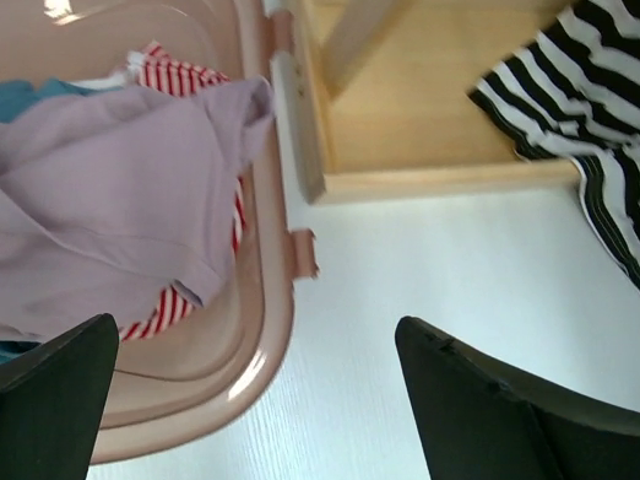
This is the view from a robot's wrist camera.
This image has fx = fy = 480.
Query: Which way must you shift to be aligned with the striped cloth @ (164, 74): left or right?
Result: Left
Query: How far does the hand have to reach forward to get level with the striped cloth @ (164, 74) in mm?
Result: Approx. 288 mm
